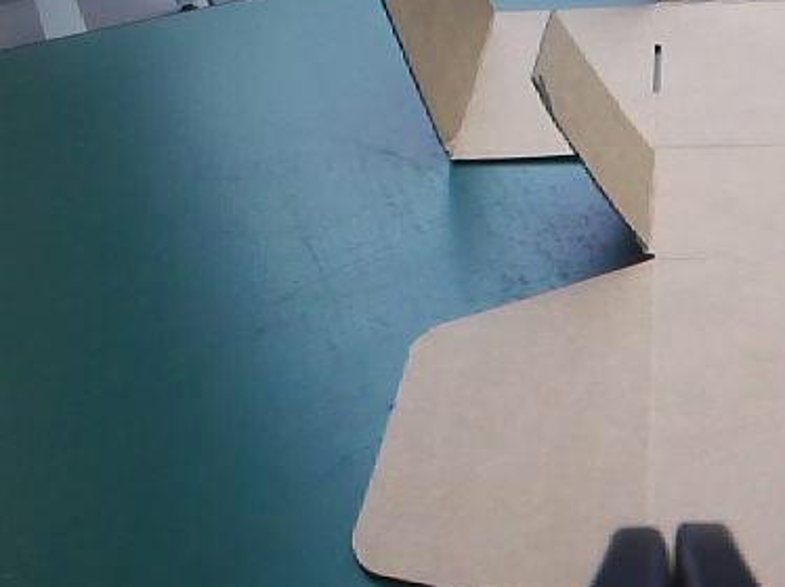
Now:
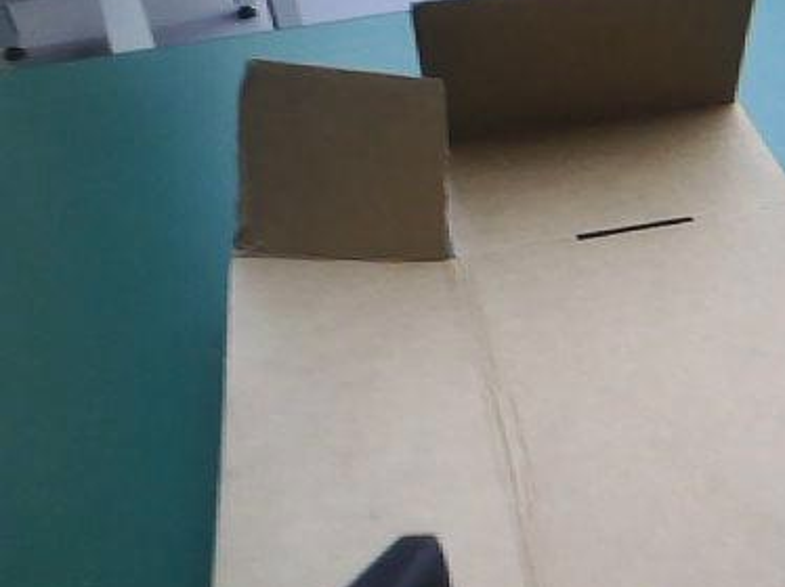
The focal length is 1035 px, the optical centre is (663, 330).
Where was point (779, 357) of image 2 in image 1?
[740, 296]
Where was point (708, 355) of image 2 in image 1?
[666, 300]
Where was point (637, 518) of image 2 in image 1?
[600, 467]
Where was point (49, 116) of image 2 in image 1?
out of view
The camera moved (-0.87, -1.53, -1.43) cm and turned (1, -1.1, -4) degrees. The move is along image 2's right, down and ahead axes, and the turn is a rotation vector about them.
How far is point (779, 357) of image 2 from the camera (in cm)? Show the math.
Match in image 1: (740, 296)
Lens distortion: small
Corrected for the turn = (740, 296) rotated by (-1, 1.1, 4) degrees = (762, 320)
Shift in y = 320 − 357 = -37 px
Pixels from centre = 320 − 330 = -10 px
Depth = (focal length × move down − pixels from centre × move ahead) ÷ shift = (1035 × (-1.53) − (-10) × (-1.43)) ÷ (-37) = (-1583.55 − 14.3) ÷ (-37) = -1597.85 ÷ (-37) = 43.2 cm
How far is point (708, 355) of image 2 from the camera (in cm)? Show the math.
Match in image 1: (666, 300)
Lens distortion: small
Corrected for the turn = (666, 300) rotated by (-1, 1.1, 4) degrees = (687, 319)
Shift in y = 319 − 355 = -36 px
Pixels from centre = 319 − 330 = -11 px
Depth = (focal length × move down − pixels from centre × move ahead) ÷ shift = (1035 × (-1.53) − (-11) × (-1.43)) ÷ (-36) = (-1583.55 − 15.73) ÷ (-36) = -1599.28 ÷ (-36) = 44.4 cm
